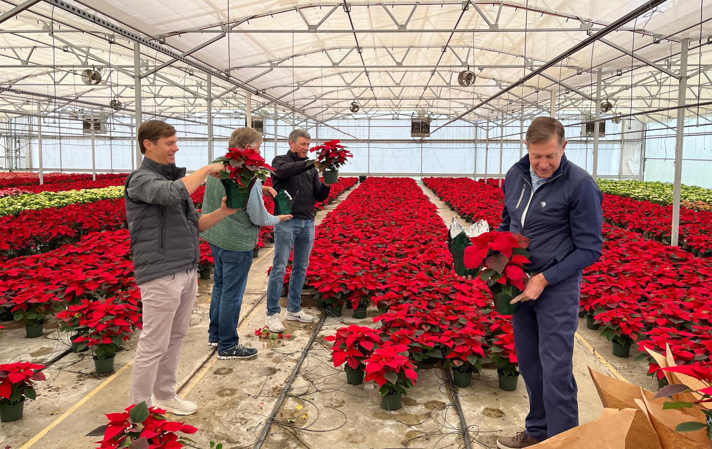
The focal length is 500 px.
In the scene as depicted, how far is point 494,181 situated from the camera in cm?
2267

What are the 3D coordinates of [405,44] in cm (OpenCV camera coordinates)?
(126, -458, 1287)

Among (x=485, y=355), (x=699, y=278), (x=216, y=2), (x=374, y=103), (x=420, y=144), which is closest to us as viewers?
(x=485, y=355)

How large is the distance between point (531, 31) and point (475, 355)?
8.00 meters

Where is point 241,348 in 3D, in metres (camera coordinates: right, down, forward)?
(-0.84, 0.90, 3.67)

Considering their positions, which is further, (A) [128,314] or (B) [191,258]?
(A) [128,314]

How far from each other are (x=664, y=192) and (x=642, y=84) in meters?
3.61

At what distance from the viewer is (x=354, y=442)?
2.63 m

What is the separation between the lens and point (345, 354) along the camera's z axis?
3.17m

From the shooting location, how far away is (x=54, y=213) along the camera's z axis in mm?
8781

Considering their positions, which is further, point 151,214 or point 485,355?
point 485,355

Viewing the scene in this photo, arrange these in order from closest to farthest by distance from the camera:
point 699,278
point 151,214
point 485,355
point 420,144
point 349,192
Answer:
point 151,214 → point 485,355 → point 699,278 → point 349,192 → point 420,144

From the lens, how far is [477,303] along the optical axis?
4.21 meters

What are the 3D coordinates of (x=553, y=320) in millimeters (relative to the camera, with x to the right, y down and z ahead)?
(823, 402, 2104)

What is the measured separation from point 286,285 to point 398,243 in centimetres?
193

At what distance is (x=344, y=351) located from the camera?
10.5ft

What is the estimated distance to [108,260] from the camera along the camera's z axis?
5719 millimetres

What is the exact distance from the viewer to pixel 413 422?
9.32 ft

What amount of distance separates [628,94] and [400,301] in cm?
2127

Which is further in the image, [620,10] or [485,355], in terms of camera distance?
[620,10]

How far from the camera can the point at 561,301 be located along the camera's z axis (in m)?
2.09

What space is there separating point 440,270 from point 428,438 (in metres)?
2.85

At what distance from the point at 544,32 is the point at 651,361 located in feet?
30.8
